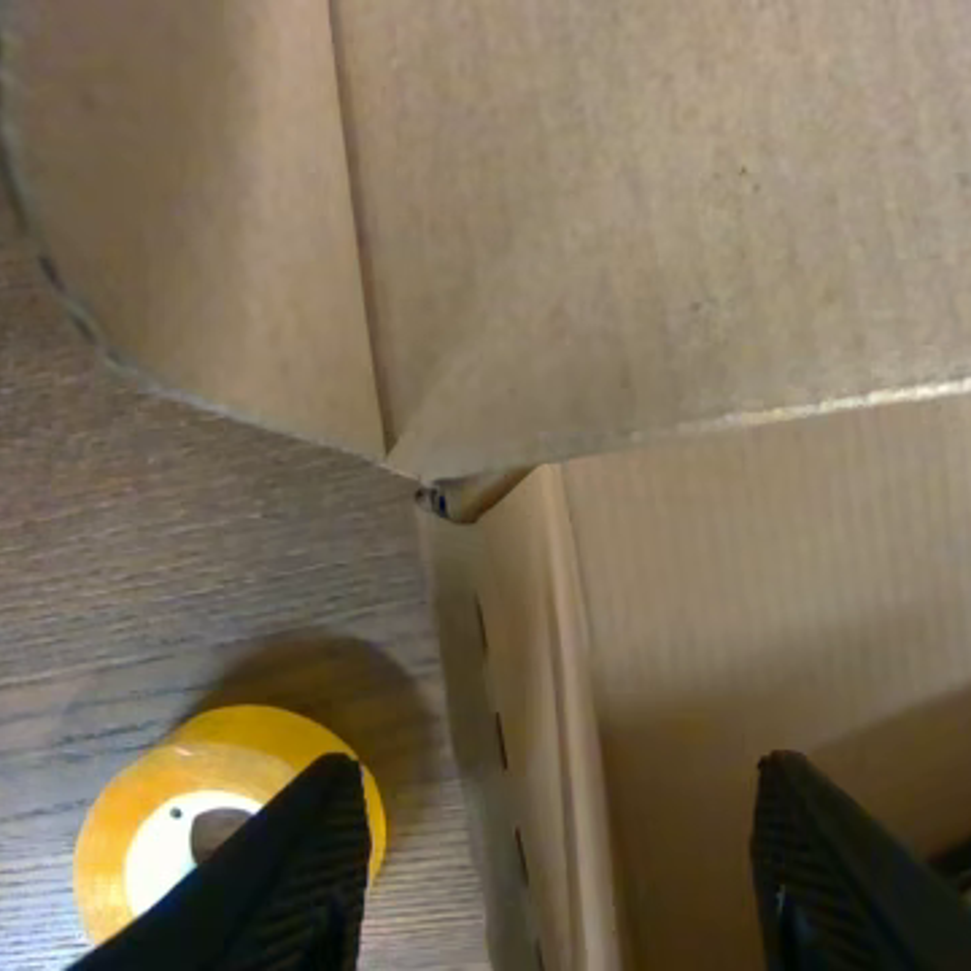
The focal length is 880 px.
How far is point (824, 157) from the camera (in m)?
0.07
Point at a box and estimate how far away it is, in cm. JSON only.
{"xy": [511, 238], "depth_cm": 7.1}
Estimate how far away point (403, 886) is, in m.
0.18
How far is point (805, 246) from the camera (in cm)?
7.0
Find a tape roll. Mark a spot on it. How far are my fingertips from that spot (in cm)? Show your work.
Where the fingertips would meet: pixel (561, 797), depth ≈ 9.5 cm
Tape roll: pixel (236, 753), depth ≈ 16.0 cm
Forward = object depth - fingertip depth = 16.0 - 9.5 = 6.5 cm
Right of the fingertips ≈ -6.0 cm
Down from the fingertips ≈ 1.5 cm
Distance = sqrt(forward^2 + right^2 + down^2) = sqrt(6.5^2 + (-6.0)^2 + 1.5^2) = 9.0 cm
